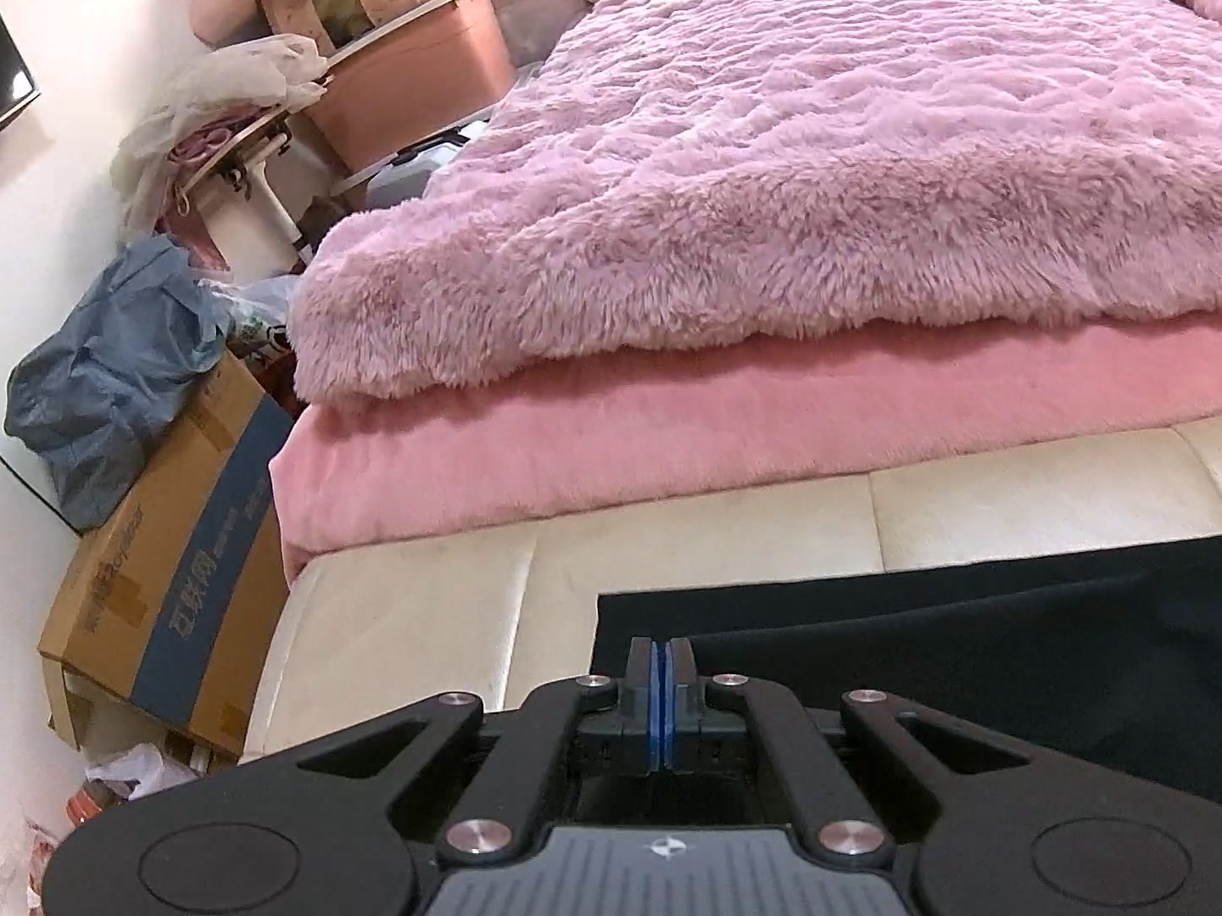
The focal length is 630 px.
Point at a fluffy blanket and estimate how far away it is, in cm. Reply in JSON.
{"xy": [834, 157], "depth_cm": 33.3}
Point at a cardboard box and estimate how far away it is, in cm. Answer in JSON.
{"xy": [164, 564], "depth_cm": 82.8}
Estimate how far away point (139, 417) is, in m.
0.771
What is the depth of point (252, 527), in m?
1.023
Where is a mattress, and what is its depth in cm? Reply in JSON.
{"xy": [665, 428], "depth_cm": 39.0}
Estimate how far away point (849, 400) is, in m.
0.363
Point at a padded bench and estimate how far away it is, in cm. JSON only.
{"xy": [427, 615], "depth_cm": 38.4}
